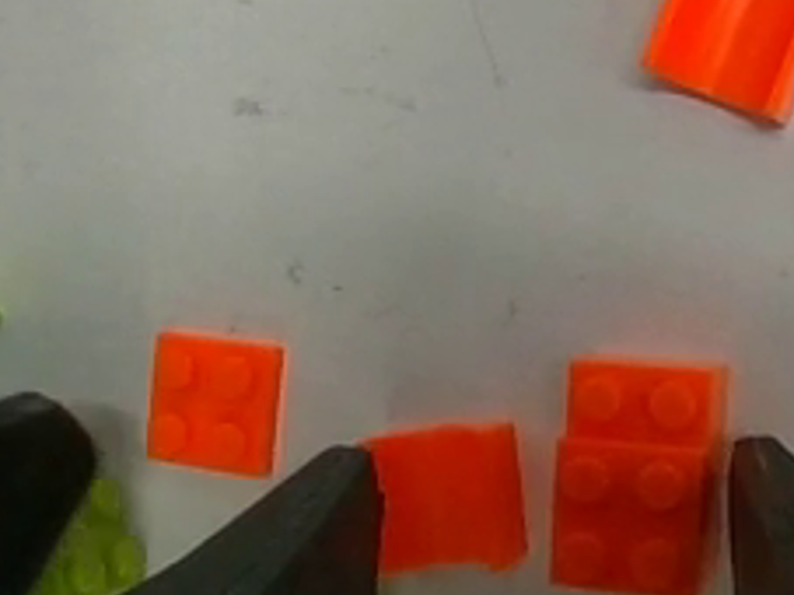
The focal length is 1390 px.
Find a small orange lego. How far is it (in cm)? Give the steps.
Position in the image: (449, 477)
Edge pixels: (440, 429), (455, 561)
Size in pixels = √((455 − 440)² + (561 − 429)²) = 133 px
True size ≈ 1.5 cm
Distance = focal length × true size ÷ size in pixels = 1390 × 1.5 ÷ 133 = 15.7 cm
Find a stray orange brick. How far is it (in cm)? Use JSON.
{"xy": [739, 36], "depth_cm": 14.6}
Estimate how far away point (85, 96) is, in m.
0.17
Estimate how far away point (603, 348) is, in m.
0.16
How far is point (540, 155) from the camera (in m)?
0.16
